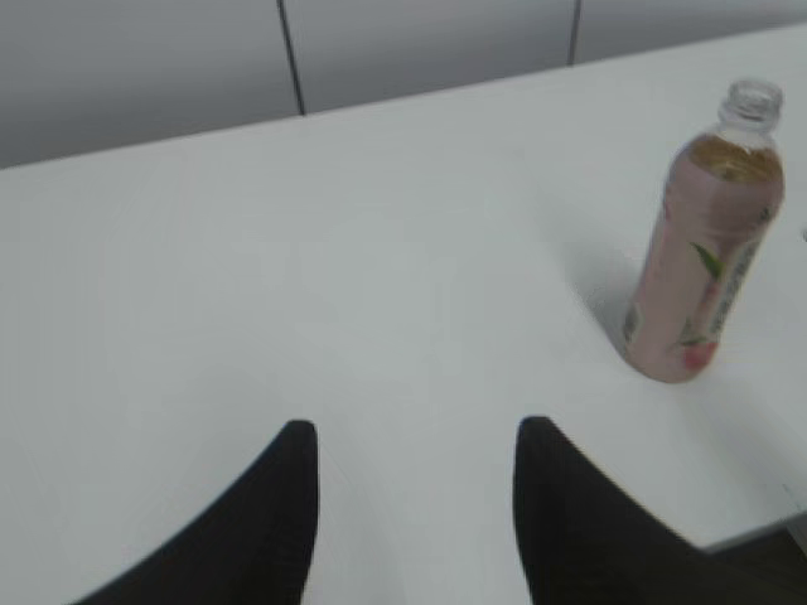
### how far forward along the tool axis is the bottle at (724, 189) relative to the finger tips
Roughly 22.9 centimeters.

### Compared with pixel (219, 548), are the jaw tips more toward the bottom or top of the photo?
Top.

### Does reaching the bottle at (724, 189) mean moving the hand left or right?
Right.

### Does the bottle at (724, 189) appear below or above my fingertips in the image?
Above.

